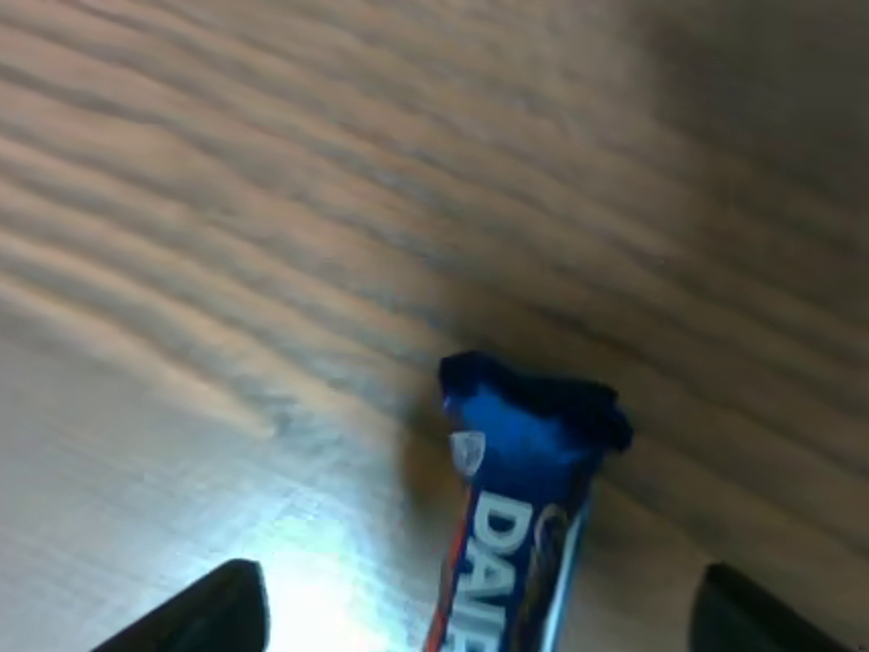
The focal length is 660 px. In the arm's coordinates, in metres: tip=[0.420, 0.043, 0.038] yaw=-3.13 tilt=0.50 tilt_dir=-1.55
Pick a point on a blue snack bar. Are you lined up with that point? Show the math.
Blue snack bar: at (539, 425)
Where the gripper would land: (468, 565)
Error right in the picture ≈ 0.012 m
Error up in the picture ≈ 0.025 m
Picture right, in the arm's axes = (cos(yaw), sin(yaw)) = (cos(-3.13), sin(-3.13)) = (-1.000, -0.012)
Picture up, in the arm's axes = (-sin(yaw), cos(yaw)) = (0.012, -1.000)
Move = error right · picture right + error up · picture up = 0.012 · (-1.000, -0.012) + 0.025 · (0.012, -1.000) = (-0.012, -0.025) m
New position = tip + move = (0.420, 0.043) + (-0.012, -0.025) = (0.408, 0.018) m
Distance to move = √((-0.012)² + (-0.025)²) = 0.028 m
Lined up (within 0.02 m)? 0.028 ≥ 0.02, so no
